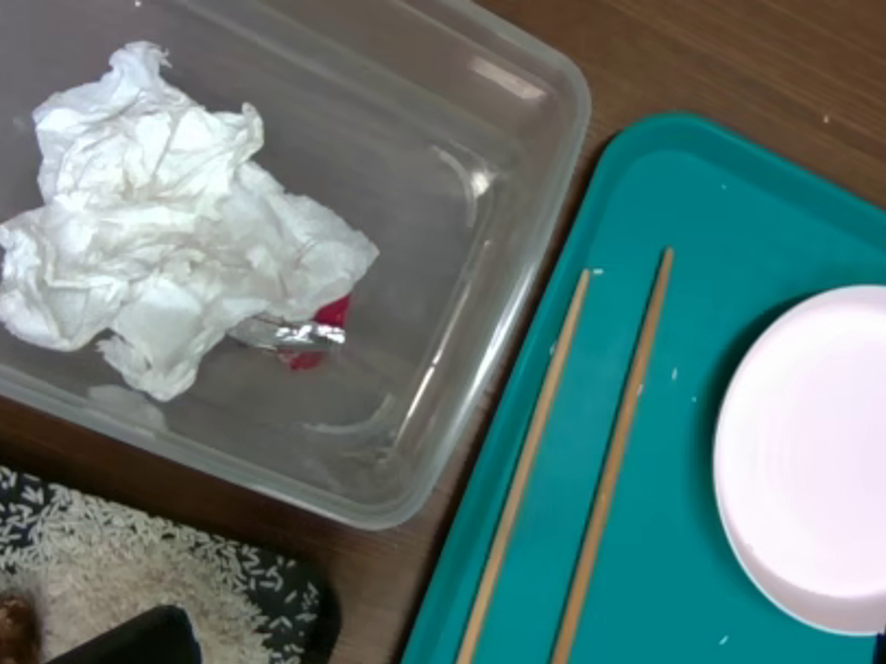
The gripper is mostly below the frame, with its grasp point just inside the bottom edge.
Prompt: what's the forward distance to the plate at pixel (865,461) from the fingertips along the tool axis
Response: 10.7 inches.

Prompt: so is the plate left of the tool tip or what
(Y/N)
Response: N.

